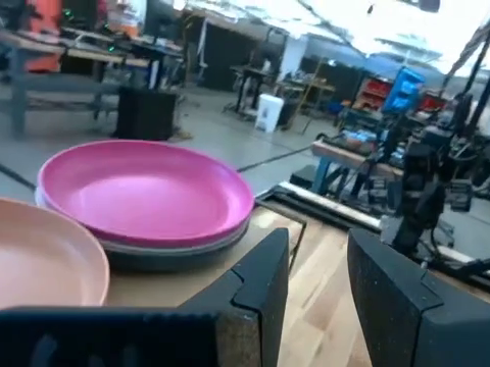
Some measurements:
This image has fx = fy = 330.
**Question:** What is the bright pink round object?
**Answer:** It is a plate.

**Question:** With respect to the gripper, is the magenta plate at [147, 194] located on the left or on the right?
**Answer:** left

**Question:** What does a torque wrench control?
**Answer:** How tightly a fastener is turned

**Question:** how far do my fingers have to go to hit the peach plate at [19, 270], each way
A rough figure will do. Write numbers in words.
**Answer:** twenty centimetres left / eight centimetres down / ten centimetres forward

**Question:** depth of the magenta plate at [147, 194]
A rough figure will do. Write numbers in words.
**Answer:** thirty-four centimetres

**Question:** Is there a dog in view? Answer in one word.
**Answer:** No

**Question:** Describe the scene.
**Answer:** A robot gripper's dark fingers are in the foreground above a wooden surface with round dishes on it. Behind it is a large, blurry workshop or lab space with benches, equipment and a grey floor.

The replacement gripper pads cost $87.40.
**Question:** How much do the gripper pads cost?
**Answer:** The gripper pads cost $87.40.

